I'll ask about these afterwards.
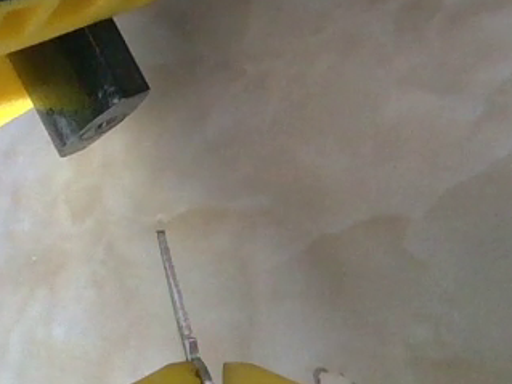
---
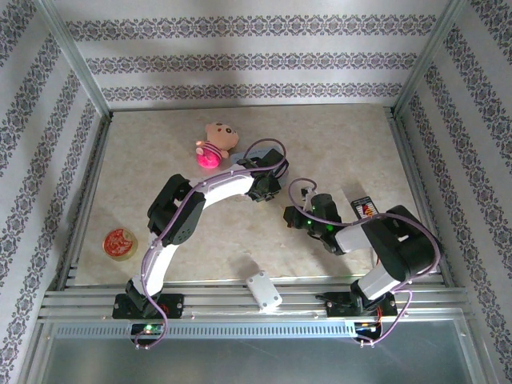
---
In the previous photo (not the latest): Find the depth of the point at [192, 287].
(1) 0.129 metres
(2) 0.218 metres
1
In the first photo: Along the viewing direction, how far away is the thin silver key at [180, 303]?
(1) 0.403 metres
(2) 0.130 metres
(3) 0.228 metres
2
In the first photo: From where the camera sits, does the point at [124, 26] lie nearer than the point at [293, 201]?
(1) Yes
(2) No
2
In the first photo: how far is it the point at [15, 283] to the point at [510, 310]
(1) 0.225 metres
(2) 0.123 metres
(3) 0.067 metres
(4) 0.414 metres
2
